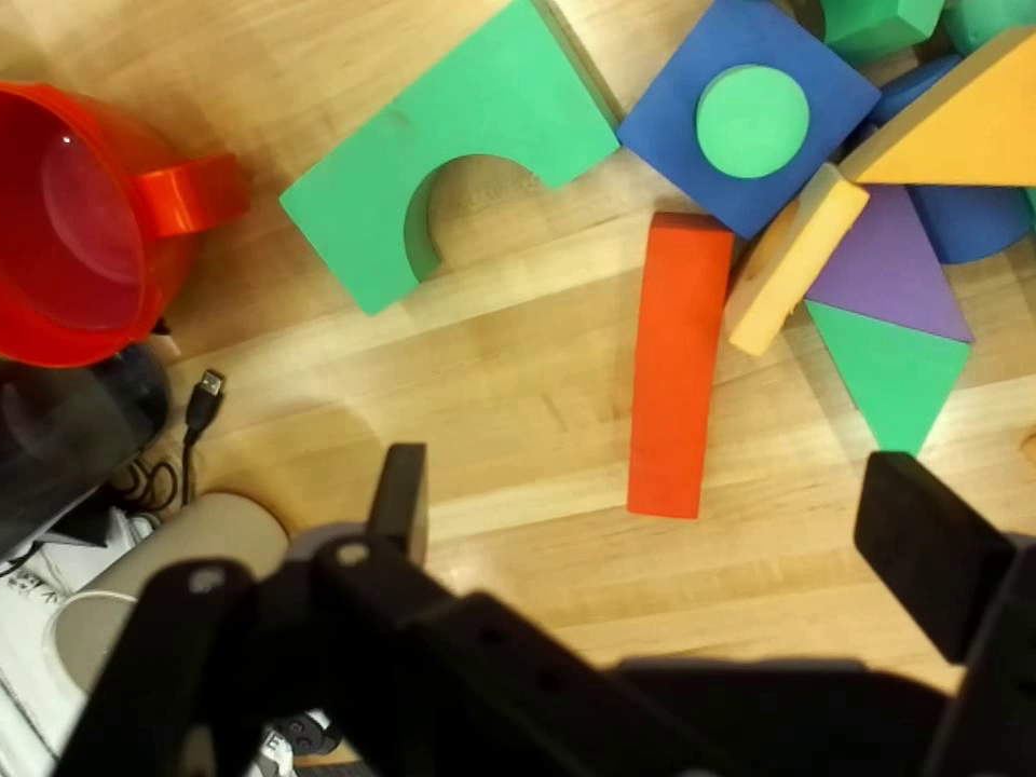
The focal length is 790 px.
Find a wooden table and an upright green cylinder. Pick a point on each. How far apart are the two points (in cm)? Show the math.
Wooden table: pixel (502, 378), depth ≈ 44.0 cm
Upright green cylinder: pixel (752, 122), depth ≈ 28.2 cm
Difference in the image plane ≈ 12.6 cm
Depth difference = 44.0 - 28.2 = 15.8 cm
Straight-line distance = √(difference in the image plane² + depth difference²) = √(12.6² + 15.8²) = 20.2 cm
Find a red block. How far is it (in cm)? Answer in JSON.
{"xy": [679, 368], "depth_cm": 37.7}
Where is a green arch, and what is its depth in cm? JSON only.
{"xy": [435, 124], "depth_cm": 35.5}
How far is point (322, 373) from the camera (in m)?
0.47
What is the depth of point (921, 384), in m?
0.36
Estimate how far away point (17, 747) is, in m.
0.60
